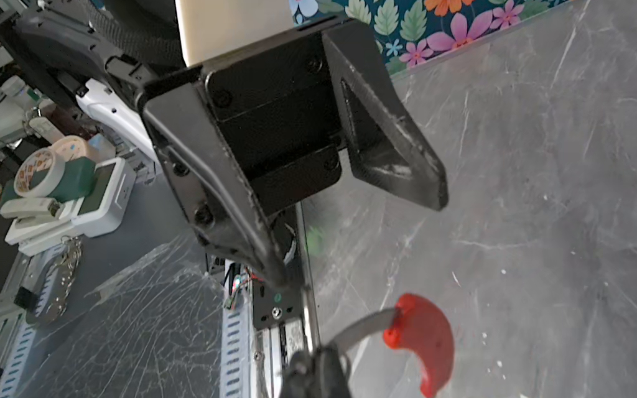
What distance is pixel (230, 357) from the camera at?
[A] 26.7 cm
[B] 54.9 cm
B
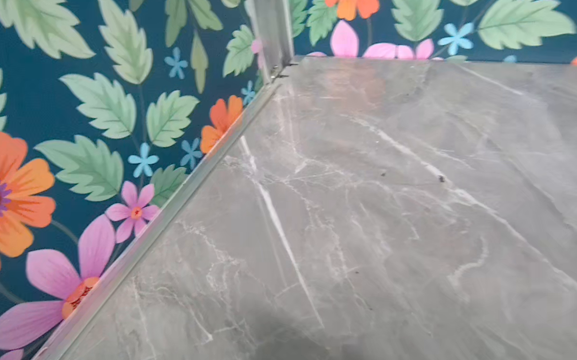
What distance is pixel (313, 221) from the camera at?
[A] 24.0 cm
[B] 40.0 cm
A
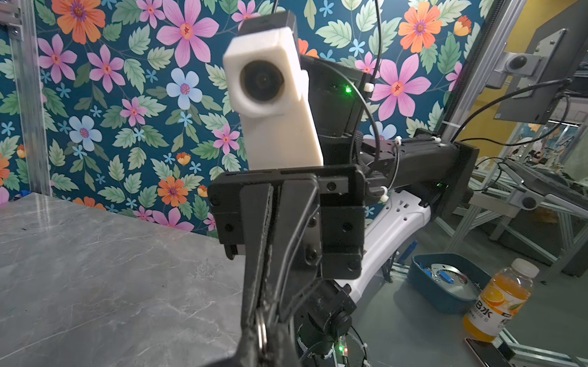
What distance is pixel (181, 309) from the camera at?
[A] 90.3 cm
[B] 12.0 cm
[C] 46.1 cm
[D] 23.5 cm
C
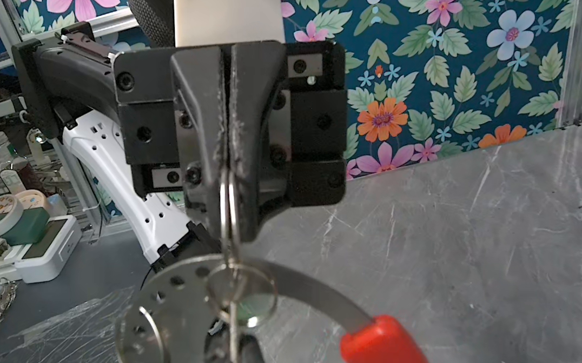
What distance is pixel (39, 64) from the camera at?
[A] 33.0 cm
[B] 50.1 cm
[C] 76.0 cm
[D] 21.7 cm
A
